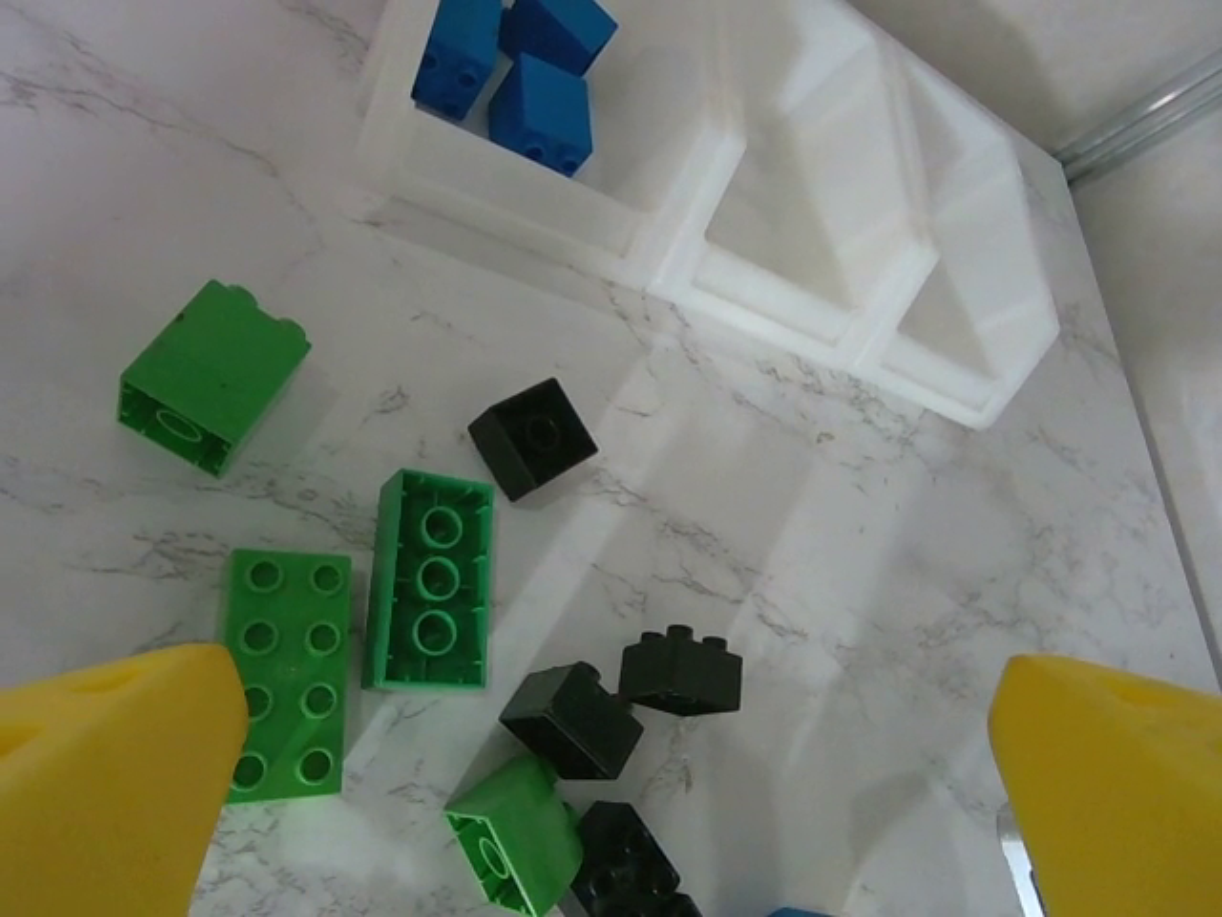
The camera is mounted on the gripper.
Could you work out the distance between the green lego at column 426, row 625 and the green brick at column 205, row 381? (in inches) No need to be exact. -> Approx. 4in
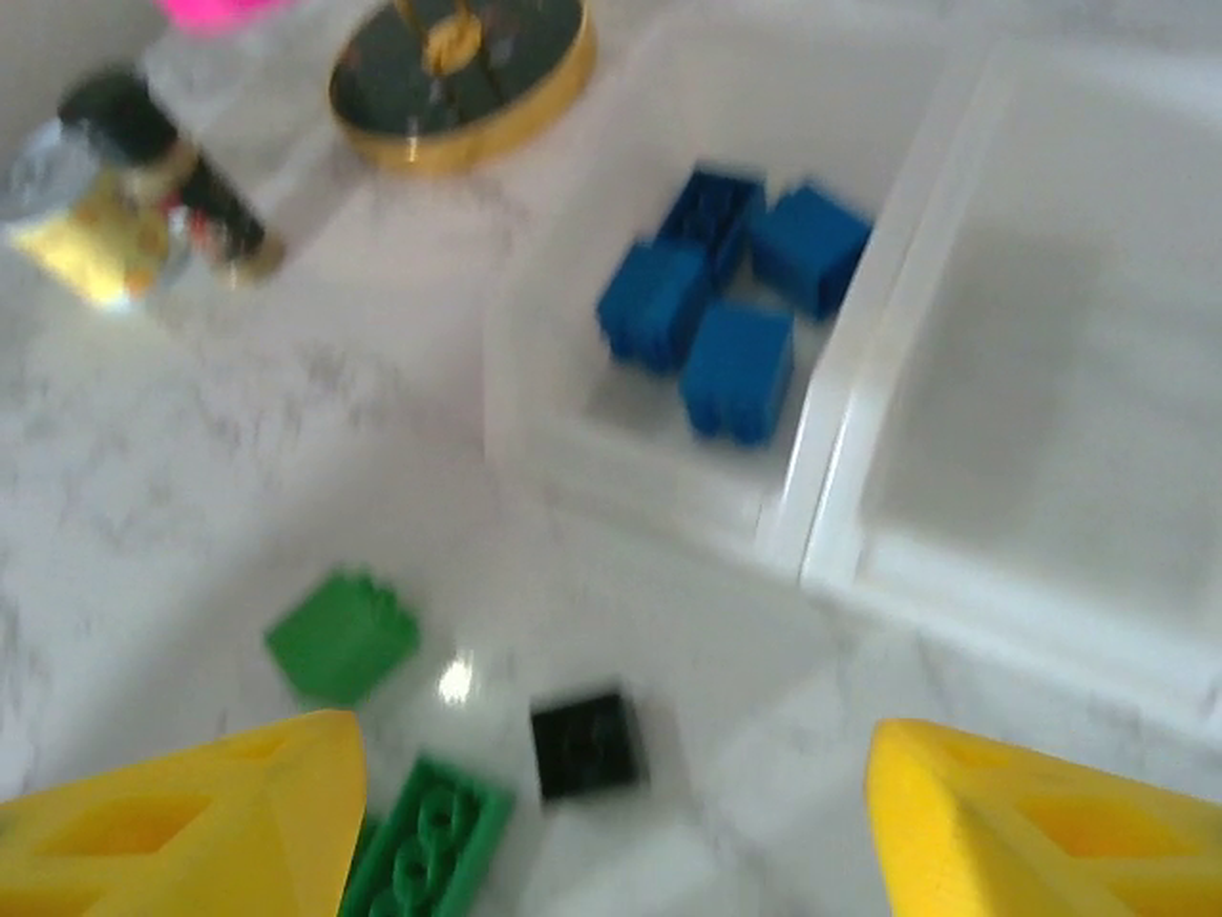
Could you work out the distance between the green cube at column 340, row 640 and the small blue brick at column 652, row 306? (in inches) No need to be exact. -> Approx. 6in
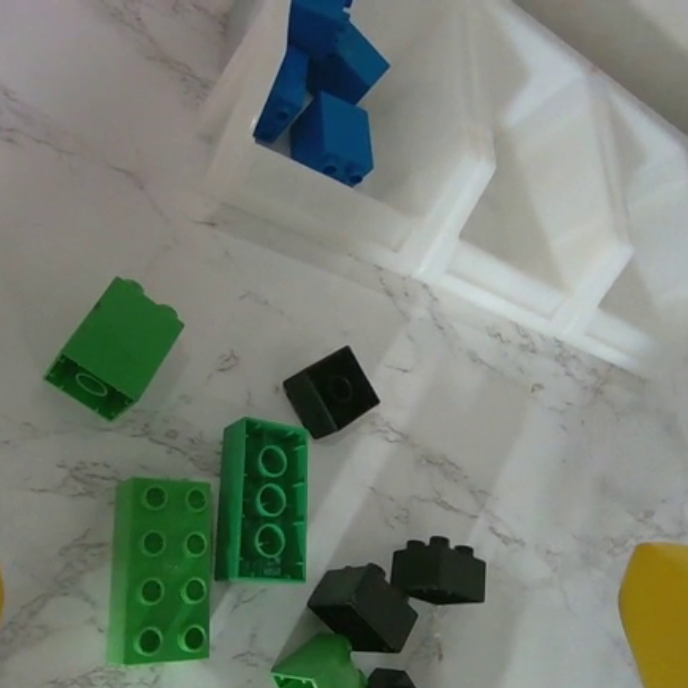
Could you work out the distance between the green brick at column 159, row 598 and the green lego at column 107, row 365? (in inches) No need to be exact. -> Approx. 3in
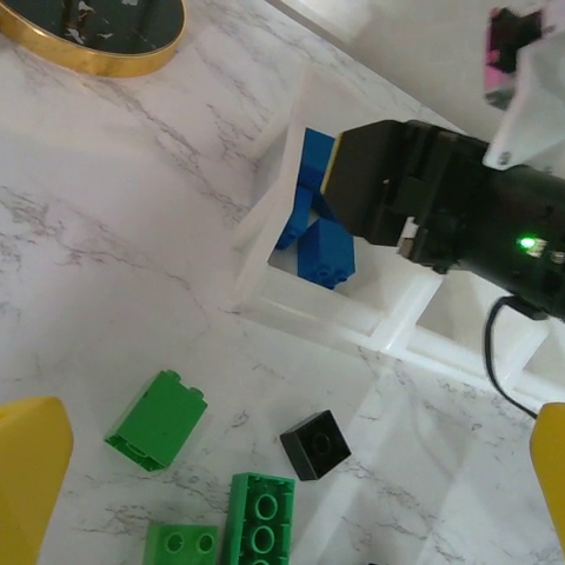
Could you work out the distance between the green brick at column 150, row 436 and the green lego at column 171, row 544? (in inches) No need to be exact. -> Approx. 2in
